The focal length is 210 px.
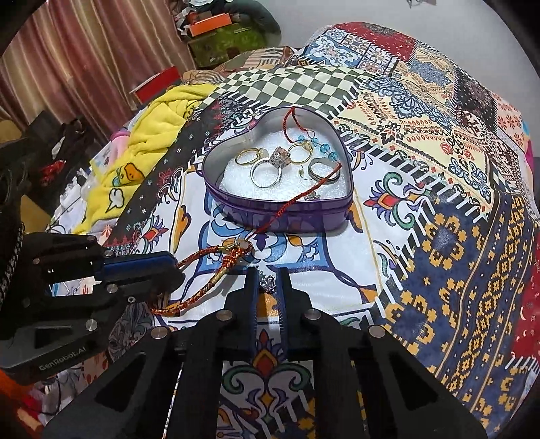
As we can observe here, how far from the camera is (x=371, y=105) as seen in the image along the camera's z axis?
16.6cm

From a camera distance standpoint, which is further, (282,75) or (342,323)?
(282,75)

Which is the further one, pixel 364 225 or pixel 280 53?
pixel 280 53

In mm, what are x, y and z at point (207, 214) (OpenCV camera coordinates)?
(-41, -6, 150)

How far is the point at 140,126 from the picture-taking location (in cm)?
38.6

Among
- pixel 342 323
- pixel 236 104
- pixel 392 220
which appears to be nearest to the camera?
pixel 342 323

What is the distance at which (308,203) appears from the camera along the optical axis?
108 millimetres

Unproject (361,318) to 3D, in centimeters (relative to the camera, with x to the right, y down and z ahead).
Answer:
(5.8, 5.6, 10.4)

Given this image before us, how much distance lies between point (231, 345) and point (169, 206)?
0.466 ft

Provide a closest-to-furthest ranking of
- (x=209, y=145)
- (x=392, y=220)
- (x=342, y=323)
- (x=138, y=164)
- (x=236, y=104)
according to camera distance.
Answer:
1. (x=342, y=323)
2. (x=392, y=220)
3. (x=209, y=145)
4. (x=236, y=104)
5. (x=138, y=164)

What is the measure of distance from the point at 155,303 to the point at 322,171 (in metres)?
0.142

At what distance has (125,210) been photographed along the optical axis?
212 mm

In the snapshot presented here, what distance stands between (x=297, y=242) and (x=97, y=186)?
0.498m

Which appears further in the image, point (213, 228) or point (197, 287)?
point (213, 228)

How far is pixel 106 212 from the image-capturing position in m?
0.341

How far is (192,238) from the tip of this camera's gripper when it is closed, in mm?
57

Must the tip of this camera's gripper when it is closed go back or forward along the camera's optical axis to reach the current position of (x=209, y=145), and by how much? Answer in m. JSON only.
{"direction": "forward", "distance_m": 0.064}

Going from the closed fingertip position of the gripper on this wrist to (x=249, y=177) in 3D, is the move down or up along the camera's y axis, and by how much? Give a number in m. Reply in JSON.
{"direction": "up", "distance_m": 0.067}

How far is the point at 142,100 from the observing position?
82.4cm

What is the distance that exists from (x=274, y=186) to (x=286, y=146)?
39 mm

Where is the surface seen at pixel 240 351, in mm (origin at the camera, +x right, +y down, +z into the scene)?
(-8, 45, 64)

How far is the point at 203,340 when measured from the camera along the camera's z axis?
6.3 cm

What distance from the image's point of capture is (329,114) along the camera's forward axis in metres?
0.179

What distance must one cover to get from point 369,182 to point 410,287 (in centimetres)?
8.5

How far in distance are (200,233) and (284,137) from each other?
9.7 centimetres

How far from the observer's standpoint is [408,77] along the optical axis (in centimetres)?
30.8

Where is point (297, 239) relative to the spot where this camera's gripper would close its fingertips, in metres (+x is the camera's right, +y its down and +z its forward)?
(0.021, -0.026, 0.004)
